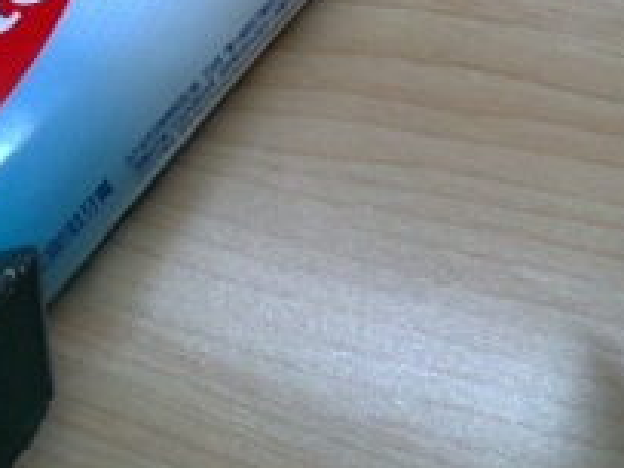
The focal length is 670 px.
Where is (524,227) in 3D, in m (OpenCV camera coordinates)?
(0.039, -0.001, 0.123)

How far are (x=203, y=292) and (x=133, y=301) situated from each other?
1.2 centimetres

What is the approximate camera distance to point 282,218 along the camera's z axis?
124 mm

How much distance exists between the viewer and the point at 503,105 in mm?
133

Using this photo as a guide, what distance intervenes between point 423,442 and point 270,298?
1.39 inches

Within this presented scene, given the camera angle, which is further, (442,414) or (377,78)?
(377,78)

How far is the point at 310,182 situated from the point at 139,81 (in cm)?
3.7

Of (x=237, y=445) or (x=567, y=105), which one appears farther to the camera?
(x=567, y=105)

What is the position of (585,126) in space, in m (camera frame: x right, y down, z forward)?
(0.054, -0.021, 0.130)

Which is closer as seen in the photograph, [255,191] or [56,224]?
[56,224]

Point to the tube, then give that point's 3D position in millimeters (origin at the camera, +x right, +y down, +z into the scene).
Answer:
[19, 93], at (-43, -21, 97)

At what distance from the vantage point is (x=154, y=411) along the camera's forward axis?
11.0 centimetres

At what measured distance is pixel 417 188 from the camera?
12.6 cm

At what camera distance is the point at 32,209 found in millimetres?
95

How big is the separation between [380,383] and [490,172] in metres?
0.046

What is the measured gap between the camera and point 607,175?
12.6 centimetres

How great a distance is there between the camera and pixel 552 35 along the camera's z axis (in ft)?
0.457

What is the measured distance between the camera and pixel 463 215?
4.86 inches
